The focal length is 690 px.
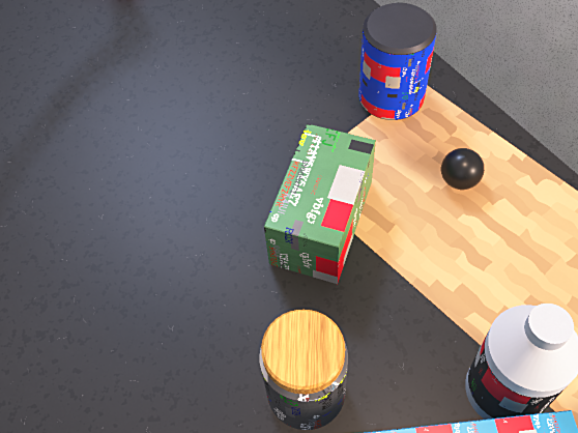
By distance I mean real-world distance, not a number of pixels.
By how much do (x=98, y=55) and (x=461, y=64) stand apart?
77.5cm

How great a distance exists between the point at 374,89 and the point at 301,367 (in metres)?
0.34

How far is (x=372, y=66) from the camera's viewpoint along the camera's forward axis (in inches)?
28.34

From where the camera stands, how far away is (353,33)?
85.5 cm

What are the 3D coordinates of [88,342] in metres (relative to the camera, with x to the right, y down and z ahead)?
(-0.191, 0.120, 0.657)

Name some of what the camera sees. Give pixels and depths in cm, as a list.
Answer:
- can (396, 60): 69.6 cm
- jar (305, 369): 52.2 cm
- box (320, 203): 63.8 cm

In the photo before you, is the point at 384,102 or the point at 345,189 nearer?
the point at 345,189

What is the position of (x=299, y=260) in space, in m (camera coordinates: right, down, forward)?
(0.010, 0.042, 0.661)

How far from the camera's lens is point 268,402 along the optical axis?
611mm

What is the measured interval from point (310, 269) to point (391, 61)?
22.4 centimetres

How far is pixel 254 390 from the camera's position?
62.7cm

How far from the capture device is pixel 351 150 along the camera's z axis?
0.67 m

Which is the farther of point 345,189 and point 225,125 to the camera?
point 225,125

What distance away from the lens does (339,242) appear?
616 millimetres

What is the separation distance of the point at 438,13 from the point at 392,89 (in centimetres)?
68.5

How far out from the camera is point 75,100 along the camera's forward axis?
0.82m

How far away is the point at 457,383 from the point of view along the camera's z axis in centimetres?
62.3
